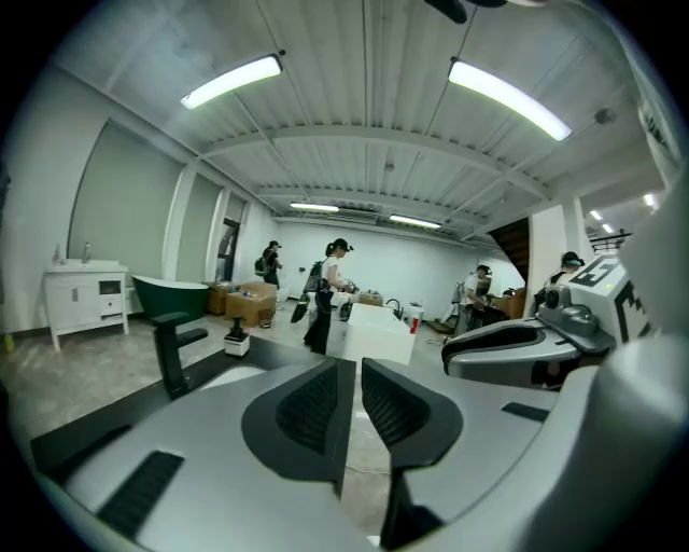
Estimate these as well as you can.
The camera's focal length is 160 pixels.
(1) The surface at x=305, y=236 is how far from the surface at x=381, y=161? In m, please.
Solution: That's roughly 3.159 metres.
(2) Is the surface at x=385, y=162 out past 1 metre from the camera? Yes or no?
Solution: Yes
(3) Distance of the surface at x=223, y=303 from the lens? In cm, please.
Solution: Close to 244.6 centimetres.
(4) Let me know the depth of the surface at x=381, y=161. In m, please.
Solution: 2.151 metres from the camera.
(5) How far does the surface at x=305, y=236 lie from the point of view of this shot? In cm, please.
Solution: Depth: 469.8 centimetres.
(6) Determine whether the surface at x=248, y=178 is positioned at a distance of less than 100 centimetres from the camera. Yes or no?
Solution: No
